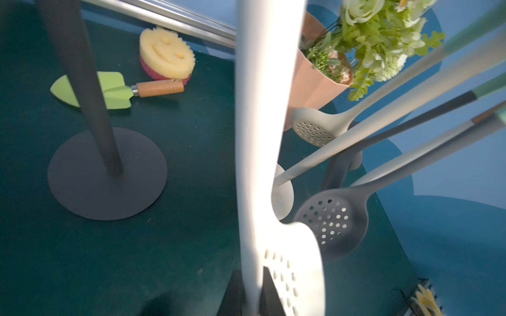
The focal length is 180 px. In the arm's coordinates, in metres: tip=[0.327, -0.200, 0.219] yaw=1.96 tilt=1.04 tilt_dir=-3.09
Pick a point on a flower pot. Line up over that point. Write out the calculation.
Flower pot: pixel (315, 89)
Spot straight below the gripper: (180, 271)
Error right in the image ≈ 0.164 m
Error up in the image ≈ 0.275 m
Image right, in the arm's axes = (cos(yaw), sin(yaw)) = (cos(1.96), sin(1.96)) = (-0.379, 0.925)
Image up, in the arm's axes = (-sin(yaw), cos(yaw)) = (-0.925, -0.379)
Move = error right × image right + error up × image up = 0.164 × (-0.379, 0.925) + 0.275 × (-0.925, -0.379) = (-0.317, 0.047) m
Target = tip + move = (0.327, -0.200) + (-0.317, 0.047) = (0.010, -0.153) m
Length of the move = √((-0.317)² + 0.047²) = 0.320 m
Already lined up (within 0.02 m)? 0.320 ≥ 0.02, so no
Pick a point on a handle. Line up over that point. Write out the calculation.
Handle: pixel (171, 86)
Spot straight below the gripper: (180, 271)
Error right in the image ≈ -0.069 m
Error up in the image ≈ 0.279 m
Image right, in the arm's axes = (cos(yaw), sin(yaw)) = (cos(1.96), sin(1.96)) = (-0.379, 0.925)
Image up, in the arm's axes = (-sin(yaw), cos(yaw)) = (-0.925, -0.379)
Move = error right × image right + error up × image up = -0.069 × (-0.379, 0.925) + 0.279 × (-0.925, -0.379) = (-0.232, -0.170) m
Target = tip + move = (0.327, -0.200) + (-0.232, -0.170) = (0.095, -0.370) m
Length of the move = √((-0.232)² + (-0.170)²) = 0.288 m
Already lined up (within 0.02 m)? 0.288 ≥ 0.02, so no
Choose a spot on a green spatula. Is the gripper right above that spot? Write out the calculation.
Green spatula: pixel (118, 93)
Spot straight below the gripper: (180, 271)
Error right in the image ≈ -0.141 m
Error up in the image ≈ 0.244 m
Image right, in the arm's axes = (cos(yaw), sin(yaw)) = (cos(1.96), sin(1.96)) = (-0.379, 0.925)
Image up, in the arm's axes = (-sin(yaw), cos(yaw)) = (-0.925, -0.379)
Move = error right × image right + error up × image up = -0.141 × (-0.379, 0.925) + 0.244 × (-0.925, -0.379) = (-0.172, -0.223) m
Target = tip + move = (0.327, -0.200) + (-0.172, -0.223) = (0.155, -0.423) m
Length of the move = √((-0.172)² + (-0.223)²) = 0.282 m
Lined up (within 0.02 m)? 0.282 ≥ 0.02, so no
